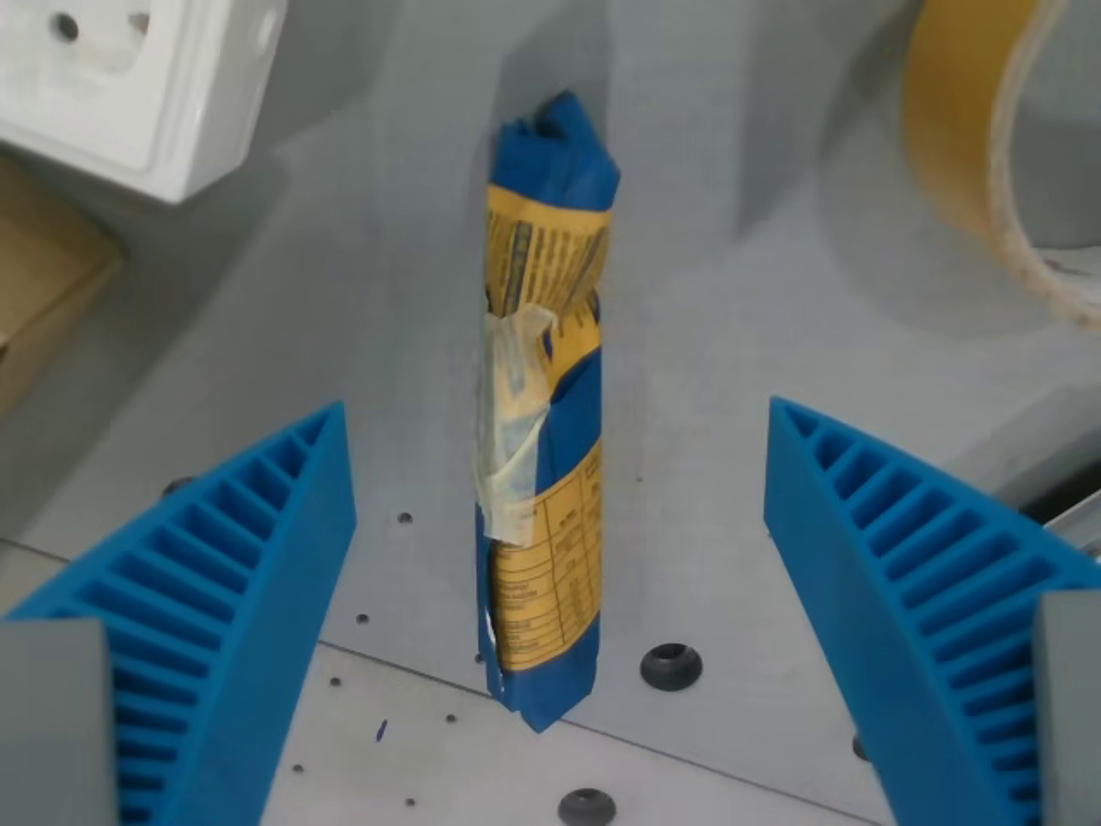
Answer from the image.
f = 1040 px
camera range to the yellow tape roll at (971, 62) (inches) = 8
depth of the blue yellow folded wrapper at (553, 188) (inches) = 8
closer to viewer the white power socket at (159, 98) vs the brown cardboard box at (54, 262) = white power socket
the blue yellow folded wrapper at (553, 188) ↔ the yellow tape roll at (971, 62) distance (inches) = 3
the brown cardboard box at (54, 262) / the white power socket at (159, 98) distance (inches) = 2
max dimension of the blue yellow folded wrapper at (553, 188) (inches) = 6
